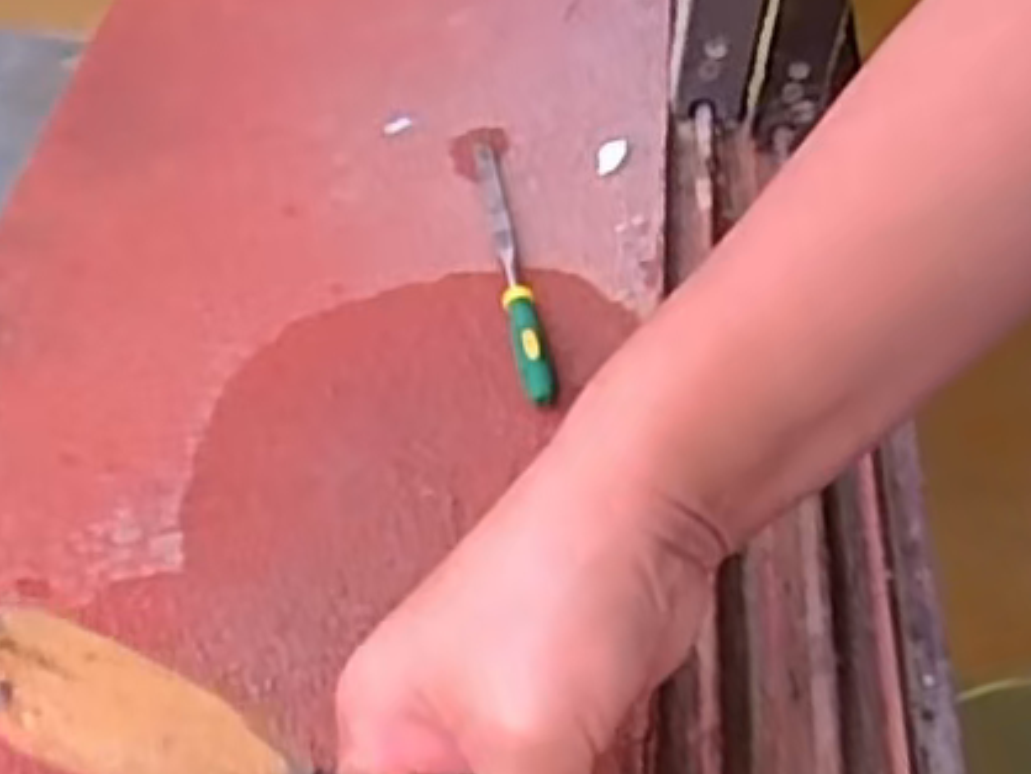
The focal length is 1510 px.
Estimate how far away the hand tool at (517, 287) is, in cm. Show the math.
Edges: (480, 133), (545, 409)
True span across the view ≈ 10.7 cm
Apparent span = √((545 - 480)² + (409 - 133)²) = 284 px
Distance = focal length × true span / apparent span = 1510 × 10.7 / 284 = 56.9 cm
